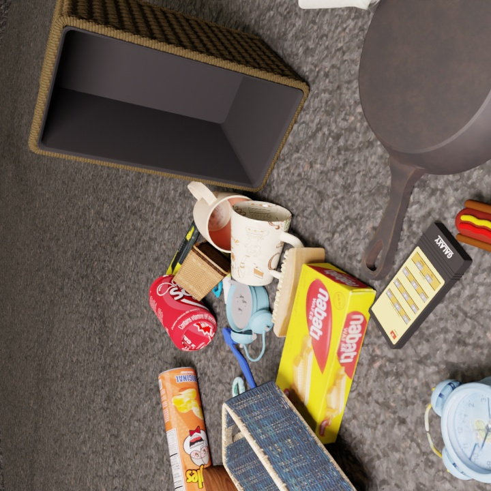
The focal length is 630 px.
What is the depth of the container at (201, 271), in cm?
90.8
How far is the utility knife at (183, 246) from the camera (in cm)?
109.2
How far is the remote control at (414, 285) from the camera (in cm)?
64.1
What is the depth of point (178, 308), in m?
0.99
